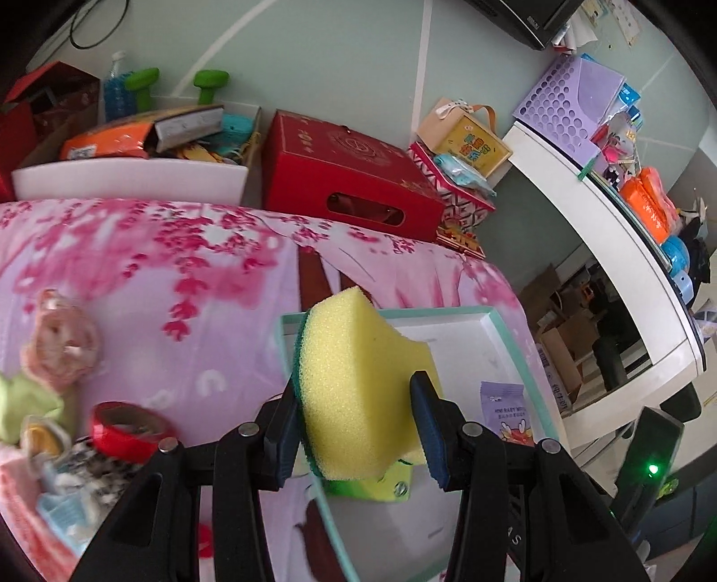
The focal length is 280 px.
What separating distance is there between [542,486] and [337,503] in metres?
0.162

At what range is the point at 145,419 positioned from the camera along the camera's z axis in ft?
0.424

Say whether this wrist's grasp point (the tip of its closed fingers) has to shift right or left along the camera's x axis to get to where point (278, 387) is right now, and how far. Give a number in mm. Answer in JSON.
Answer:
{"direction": "left", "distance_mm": 61}

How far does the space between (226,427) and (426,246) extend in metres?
0.385

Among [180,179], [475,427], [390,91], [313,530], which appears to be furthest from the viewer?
[390,91]

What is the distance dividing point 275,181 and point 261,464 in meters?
0.375

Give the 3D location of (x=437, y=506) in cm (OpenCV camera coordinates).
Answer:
(7.0, 17.3, 18.7)

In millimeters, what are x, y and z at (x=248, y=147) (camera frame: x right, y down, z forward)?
(-174, -256, 360)

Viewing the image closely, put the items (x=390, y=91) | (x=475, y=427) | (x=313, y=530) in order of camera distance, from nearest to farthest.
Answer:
(x=475, y=427) < (x=313, y=530) < (x=390, y=91)

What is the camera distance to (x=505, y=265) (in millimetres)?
1259

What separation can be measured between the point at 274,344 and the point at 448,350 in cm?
19.4

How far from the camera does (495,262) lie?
3.958 ft

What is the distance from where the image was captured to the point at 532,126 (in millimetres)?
489

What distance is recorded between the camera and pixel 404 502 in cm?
18.1

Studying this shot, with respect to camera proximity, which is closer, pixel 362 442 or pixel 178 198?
pixel 362 442

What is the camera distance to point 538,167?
497mm

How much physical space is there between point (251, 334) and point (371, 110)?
0.586 m

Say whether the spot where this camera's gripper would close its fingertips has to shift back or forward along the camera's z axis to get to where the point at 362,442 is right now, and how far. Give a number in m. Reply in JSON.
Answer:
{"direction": "back", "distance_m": 0.044}

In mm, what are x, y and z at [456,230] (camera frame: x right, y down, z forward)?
(233, -183, 601)

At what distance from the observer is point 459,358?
0.305 metres

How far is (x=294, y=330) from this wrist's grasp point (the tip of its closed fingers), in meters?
0.107

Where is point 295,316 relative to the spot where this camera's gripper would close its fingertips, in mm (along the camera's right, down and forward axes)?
(-49, -28, 83)

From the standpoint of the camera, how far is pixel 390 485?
16.5 centimetres

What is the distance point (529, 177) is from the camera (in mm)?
524

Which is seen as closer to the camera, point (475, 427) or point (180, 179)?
point (475, 427)

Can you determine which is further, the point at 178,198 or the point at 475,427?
the point at 178,198

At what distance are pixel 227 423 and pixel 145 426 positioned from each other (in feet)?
0.200
